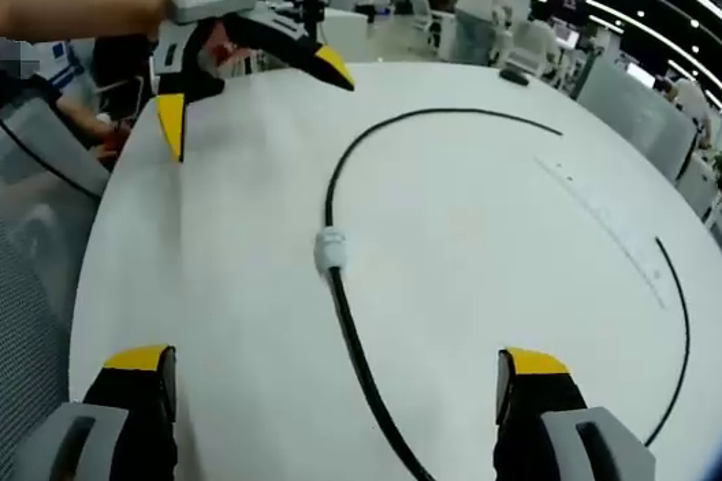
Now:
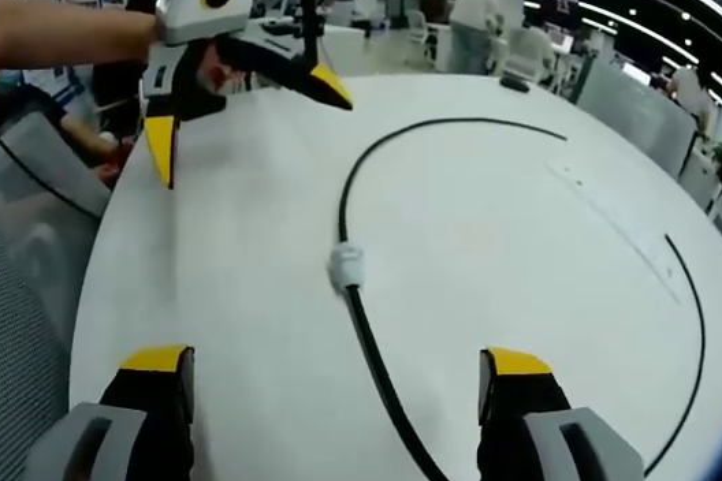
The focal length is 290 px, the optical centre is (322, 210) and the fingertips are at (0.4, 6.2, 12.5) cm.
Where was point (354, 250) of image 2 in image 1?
[338, 234]
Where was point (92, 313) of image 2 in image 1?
[90, 298]
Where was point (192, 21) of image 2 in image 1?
[202, 0]
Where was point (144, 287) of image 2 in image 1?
[144, 267]
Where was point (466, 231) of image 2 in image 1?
[452, 221]
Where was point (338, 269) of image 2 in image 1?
[321, 253]
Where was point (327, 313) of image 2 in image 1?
[312, 299]
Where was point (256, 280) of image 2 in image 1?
[248, 262]
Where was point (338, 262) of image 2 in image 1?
[321, 246]
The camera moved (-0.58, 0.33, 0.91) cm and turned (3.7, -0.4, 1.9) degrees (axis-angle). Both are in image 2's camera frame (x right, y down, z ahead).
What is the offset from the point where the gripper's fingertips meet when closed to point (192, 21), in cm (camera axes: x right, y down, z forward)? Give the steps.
Match in image 1: (202, 0)
Lens distortion: too large to triangulate
Depth by eye ≈ 17.4 cm
Right of the camera ≈ -10.2 cm
Down from the camera ≈ -14.8 cm
Offset = (right, down, depth) - fingertips = (-10.2, -14.8, 17.4) - (0.4, 6.2, 12.5) = (-10.6, -21.0, 4.9) cm
Between the fingers? no
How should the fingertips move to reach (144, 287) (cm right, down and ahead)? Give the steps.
Match in image 1: (144, 267)
Lens distortion: too large to triangulate
Depth by eye ≈ 19.5 cm
Right of the camera ≈ -14.3 cm
Down from the camera ≈ 6.3 cm
Offset = (right, down, depth) - fingertips = (-14.3, 6.3, 19.5) - (0.4, 6.2, 12.5) = (-14.7, 0.1, 7.0) cm
Between the fingers? no
